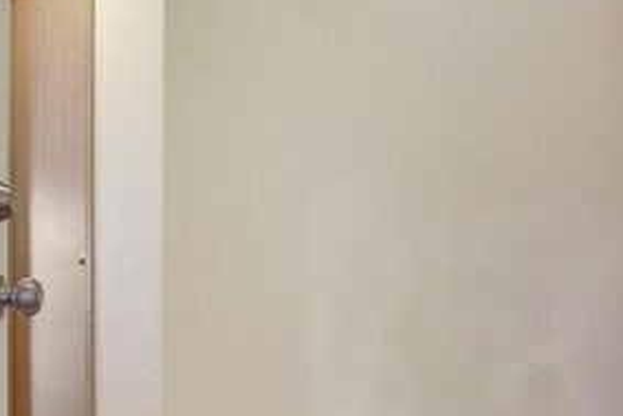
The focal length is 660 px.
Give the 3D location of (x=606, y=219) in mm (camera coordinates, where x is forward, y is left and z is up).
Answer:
(2220, -1068, -38)

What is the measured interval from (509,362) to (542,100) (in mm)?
945

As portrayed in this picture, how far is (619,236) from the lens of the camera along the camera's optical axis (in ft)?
7.26

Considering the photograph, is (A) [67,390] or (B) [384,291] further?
(A) [67,390]

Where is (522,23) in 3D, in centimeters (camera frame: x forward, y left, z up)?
(227, -76, 66)

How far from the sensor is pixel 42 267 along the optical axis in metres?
2.92

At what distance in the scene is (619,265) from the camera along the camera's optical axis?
7.25 feet

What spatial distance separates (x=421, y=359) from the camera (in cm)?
222

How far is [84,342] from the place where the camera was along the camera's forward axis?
2691 mm

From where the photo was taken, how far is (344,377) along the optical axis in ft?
7.34

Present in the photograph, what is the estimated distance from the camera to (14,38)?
3.14 metres

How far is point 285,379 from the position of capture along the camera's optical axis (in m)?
2.26

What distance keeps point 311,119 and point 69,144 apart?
105 centimetres

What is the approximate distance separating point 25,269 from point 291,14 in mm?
1600

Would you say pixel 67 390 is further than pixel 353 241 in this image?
Yes

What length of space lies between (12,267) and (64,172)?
0.51 metres

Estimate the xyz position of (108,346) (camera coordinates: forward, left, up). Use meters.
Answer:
(2.47, 0.67, -0.49)

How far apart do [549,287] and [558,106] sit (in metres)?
0.65

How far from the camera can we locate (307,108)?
7.55ft

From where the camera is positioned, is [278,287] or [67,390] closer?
[278,287]

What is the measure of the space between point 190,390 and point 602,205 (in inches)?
61.1
